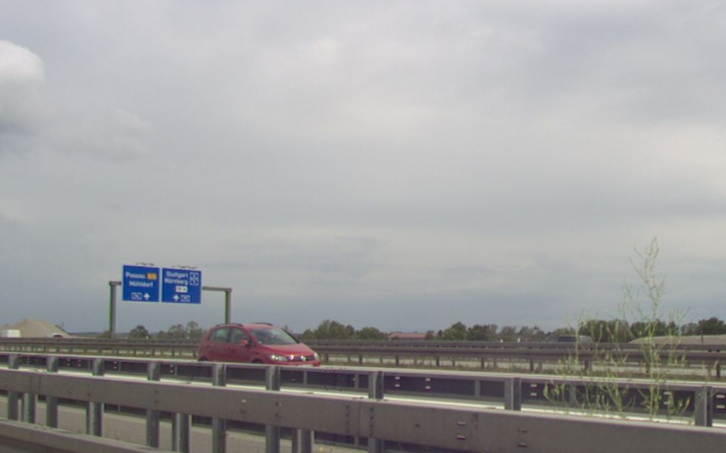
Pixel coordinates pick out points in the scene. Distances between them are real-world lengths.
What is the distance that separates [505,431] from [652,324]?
7401 mm

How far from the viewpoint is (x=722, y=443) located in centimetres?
905

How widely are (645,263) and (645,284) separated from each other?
12cm

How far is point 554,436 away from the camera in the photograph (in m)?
10.1

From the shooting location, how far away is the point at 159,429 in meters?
11.8

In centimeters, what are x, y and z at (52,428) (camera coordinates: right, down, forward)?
(-443, 284, 1157)

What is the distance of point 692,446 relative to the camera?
9011mm

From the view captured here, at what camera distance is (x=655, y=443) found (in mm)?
9461

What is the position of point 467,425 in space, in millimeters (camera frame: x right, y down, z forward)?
(1567, 2887, 11463)

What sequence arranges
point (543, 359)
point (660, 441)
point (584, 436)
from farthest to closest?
point (543, 359) > point (584, 436) > point (660, 441)

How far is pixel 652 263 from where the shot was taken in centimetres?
390

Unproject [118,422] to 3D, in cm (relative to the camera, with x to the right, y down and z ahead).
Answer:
(-386, 304, 1272)

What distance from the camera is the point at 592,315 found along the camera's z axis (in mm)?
4102

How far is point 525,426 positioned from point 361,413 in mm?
3270

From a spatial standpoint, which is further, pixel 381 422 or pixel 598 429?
pixel 381 422

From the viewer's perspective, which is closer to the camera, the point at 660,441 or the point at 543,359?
the point at 660,441

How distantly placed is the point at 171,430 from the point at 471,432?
14.4 ft

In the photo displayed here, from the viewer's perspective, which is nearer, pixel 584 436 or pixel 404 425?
pixel 584 436

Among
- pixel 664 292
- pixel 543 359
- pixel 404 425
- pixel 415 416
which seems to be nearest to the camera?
pixel 664 292

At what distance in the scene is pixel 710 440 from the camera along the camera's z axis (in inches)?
368

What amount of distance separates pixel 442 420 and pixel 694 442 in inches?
161

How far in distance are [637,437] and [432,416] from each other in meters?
3.79

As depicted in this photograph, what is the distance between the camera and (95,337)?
153 feet
